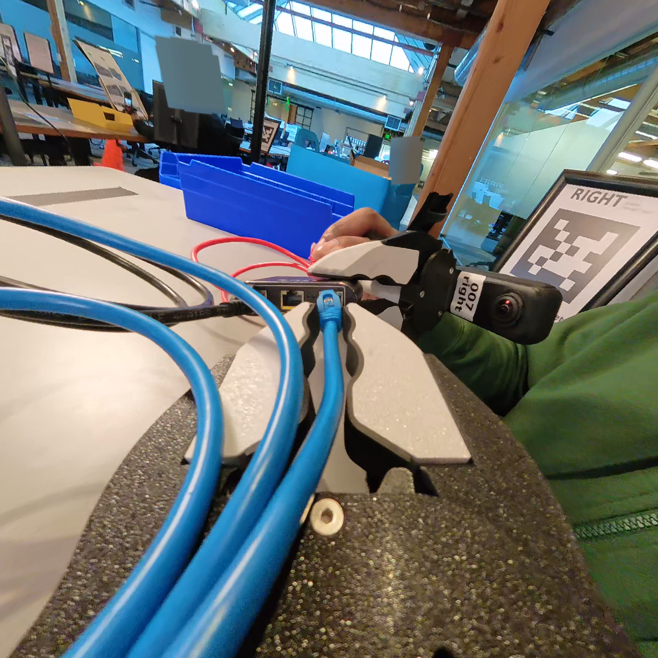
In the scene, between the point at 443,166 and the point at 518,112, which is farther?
the point at 518,112

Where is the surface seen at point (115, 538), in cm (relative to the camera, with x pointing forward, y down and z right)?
(5.0, 3.8, -3.9)

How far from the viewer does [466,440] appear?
0.220ft

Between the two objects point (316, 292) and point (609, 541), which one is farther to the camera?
point (609, 541)

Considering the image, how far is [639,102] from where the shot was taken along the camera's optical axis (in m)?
2.02

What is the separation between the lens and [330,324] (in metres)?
0.12

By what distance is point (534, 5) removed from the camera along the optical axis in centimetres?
114.8

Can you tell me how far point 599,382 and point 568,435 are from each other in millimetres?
58

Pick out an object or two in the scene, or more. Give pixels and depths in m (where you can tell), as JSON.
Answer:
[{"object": "black cord", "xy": [151, 312]}, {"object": "green sleeve", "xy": [569, 391], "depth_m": 0.253}, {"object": "blue ethernet cord", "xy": [331, 356]}, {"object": "framed marker sign", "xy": [587, 242], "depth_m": 0.514}, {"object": "grey table", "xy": [71, 391], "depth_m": 0.188}, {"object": "small black switch", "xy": [295, 288], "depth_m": 0.150}]

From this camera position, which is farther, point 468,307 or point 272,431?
point 468,307

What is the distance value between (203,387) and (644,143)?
438.5cm

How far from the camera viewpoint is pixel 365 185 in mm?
842

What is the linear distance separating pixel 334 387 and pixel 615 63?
213.22 inches

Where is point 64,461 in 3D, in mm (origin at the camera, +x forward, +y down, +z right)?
(154, 74, -147)

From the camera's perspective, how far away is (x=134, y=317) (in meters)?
0.08

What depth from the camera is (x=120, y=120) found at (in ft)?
6.58

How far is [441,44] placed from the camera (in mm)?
4539

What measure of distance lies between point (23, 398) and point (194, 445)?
19.7 centimetres
